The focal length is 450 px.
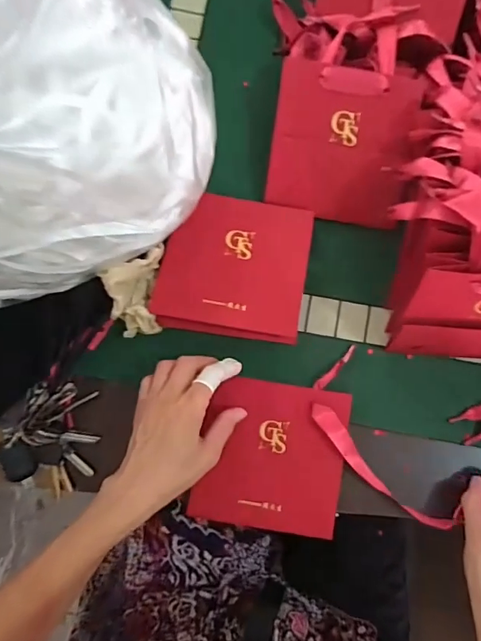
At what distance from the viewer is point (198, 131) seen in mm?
381

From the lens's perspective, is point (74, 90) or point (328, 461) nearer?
point (74, 90)

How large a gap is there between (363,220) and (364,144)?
0.073 metres

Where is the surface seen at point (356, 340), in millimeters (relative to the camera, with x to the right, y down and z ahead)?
(121, 22, 456)

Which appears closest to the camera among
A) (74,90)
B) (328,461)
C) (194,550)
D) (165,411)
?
(74,90)

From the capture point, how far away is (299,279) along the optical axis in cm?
45.5

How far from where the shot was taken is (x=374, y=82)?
443 mm

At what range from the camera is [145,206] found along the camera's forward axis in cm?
36.1

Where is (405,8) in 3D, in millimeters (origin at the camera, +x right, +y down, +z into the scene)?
(162, -298, 447)

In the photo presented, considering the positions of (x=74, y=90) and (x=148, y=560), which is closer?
(x=74, y=90)

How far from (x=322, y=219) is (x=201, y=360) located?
0.663ft

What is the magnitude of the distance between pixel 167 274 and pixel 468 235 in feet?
0.871

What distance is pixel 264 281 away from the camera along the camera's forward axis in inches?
17.92

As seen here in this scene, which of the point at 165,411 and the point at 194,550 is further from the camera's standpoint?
the point at 194,550

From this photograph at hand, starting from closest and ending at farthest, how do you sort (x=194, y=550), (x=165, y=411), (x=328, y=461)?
(x=165, y=411)
(x=328, y=461)
(x=194, y=550)

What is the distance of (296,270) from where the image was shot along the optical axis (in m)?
0.457

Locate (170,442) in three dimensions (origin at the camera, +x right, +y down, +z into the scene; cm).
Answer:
(-5.6, 10.1, 36.7)

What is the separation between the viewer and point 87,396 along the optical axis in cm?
46.7

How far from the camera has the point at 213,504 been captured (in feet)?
1.395

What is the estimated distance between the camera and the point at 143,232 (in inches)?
14.50

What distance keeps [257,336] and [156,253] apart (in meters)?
0.123

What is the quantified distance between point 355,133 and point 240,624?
0.512 meters

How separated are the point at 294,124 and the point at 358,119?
0.064 meters
